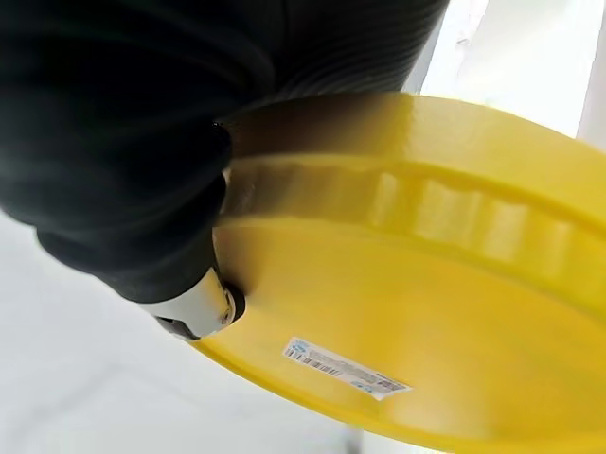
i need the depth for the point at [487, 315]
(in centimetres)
Roughly 9 cm.
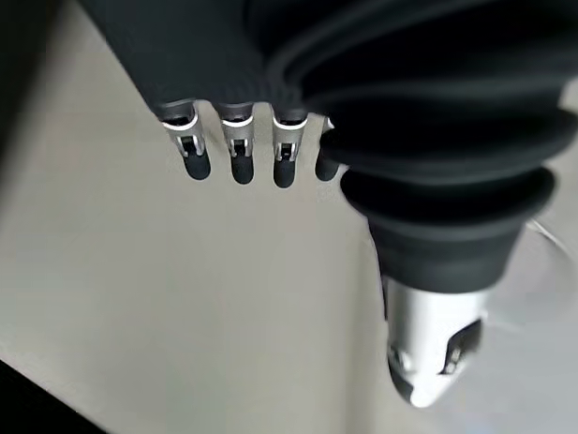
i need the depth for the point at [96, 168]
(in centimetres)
Roughly 48 cm.
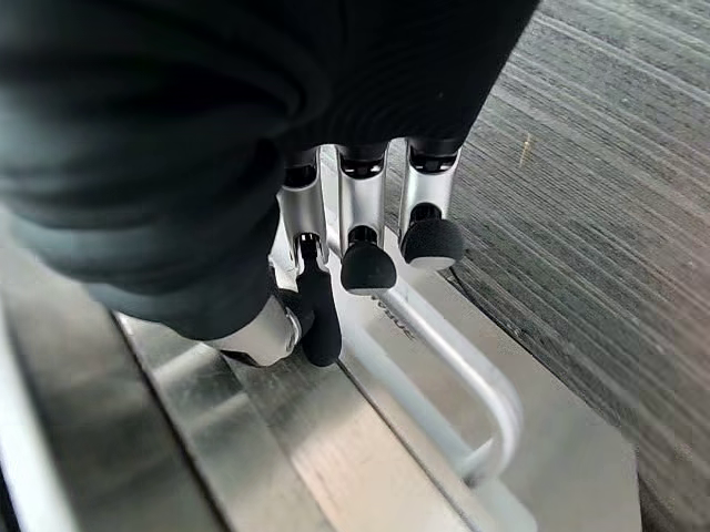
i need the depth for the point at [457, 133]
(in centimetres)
Roughly 9 cm.
